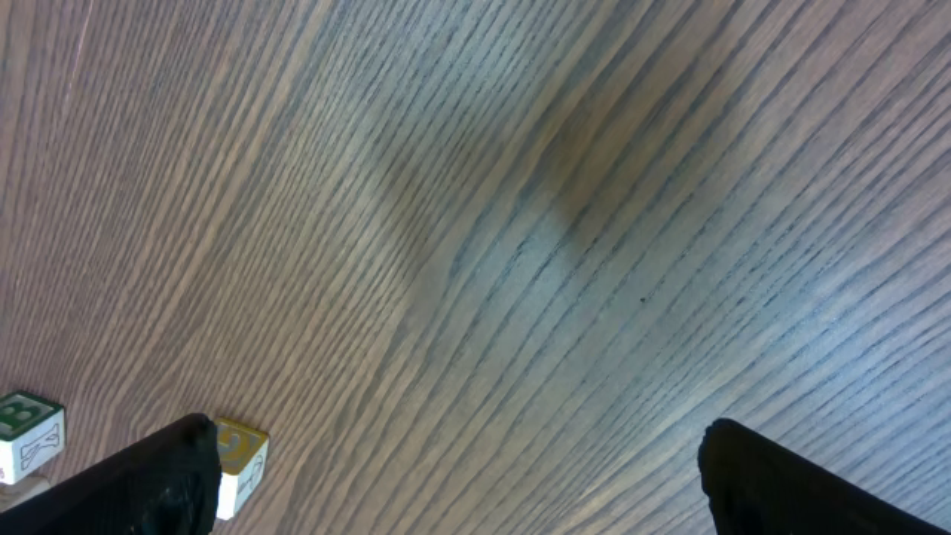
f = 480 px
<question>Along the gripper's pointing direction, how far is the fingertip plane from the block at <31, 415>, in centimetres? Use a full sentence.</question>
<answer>For the fingertips to be even with the block at <31, 415>, the arm must advance 12.7 centimetres.</answer>
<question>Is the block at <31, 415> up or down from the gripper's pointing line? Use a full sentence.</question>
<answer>For pointing at the block at <31, 415>, the required vertical shift in gripper coordinates is down.</answer>
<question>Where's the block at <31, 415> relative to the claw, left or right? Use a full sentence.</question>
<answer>Horizontally, the block at <31, 415> is offset from the gripper to the left.</answer>
